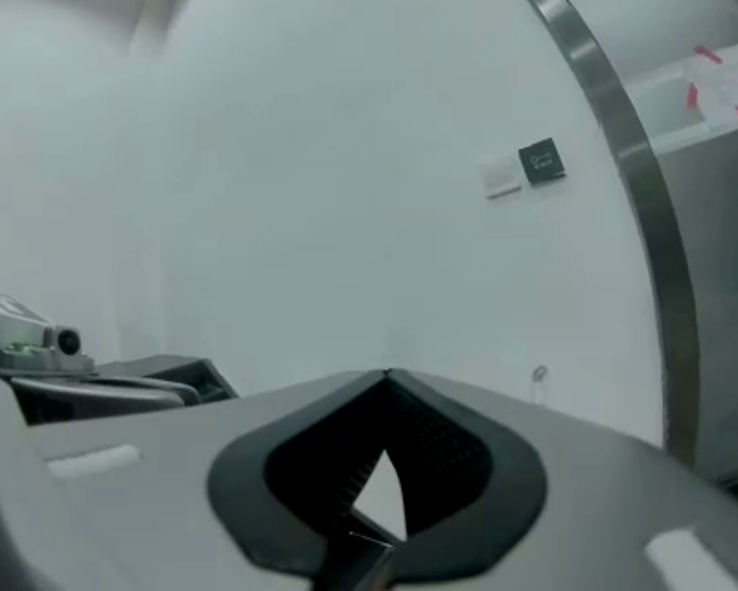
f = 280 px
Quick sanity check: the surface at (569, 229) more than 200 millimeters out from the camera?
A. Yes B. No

A.

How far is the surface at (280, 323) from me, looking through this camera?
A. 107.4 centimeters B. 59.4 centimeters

A.

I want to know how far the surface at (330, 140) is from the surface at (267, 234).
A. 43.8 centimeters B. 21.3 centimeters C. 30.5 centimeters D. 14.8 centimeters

A.

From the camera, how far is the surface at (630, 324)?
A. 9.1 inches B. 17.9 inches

B.

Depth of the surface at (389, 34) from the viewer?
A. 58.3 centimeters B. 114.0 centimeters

A.

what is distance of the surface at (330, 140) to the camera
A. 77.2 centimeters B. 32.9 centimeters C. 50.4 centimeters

A.

